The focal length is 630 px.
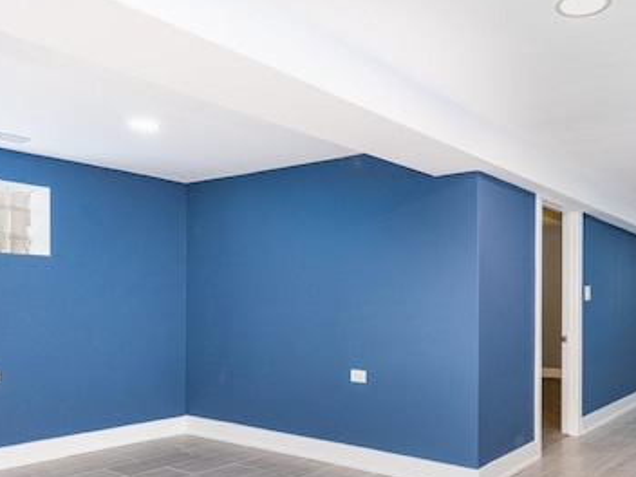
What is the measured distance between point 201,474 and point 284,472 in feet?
1.96

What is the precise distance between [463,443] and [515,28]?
271 centimetres

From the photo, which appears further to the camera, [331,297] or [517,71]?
[331,297]

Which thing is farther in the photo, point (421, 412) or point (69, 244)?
point (69, 244)

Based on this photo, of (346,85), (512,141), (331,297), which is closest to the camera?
(346,85)

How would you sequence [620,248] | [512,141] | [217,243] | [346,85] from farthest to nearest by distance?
[620,248] > [217,243] > [512,141] > [346,85]

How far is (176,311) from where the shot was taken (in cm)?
609

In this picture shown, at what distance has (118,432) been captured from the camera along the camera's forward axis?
18.2 ft

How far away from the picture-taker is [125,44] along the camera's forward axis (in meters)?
2.31

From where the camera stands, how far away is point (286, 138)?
4.46m

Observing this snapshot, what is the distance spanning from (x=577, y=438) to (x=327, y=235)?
10.0 feet

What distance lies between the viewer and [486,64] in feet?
9.66

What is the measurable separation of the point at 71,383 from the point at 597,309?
4.97m

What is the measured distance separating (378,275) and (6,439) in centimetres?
304

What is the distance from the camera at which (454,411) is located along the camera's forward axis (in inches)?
163

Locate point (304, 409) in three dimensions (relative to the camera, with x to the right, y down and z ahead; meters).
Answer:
(-0.11, 1.39, 5.08)

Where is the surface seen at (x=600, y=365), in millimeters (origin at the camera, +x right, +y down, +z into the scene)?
(2964, 1331, 6235)

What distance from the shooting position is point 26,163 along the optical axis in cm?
519

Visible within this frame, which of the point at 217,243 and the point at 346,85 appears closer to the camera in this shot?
the point at 346,85

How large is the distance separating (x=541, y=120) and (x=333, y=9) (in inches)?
70.2

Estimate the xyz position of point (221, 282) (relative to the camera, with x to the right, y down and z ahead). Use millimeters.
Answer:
(-861, 417, 5865)

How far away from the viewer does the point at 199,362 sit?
5.98 metres

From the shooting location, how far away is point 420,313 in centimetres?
441
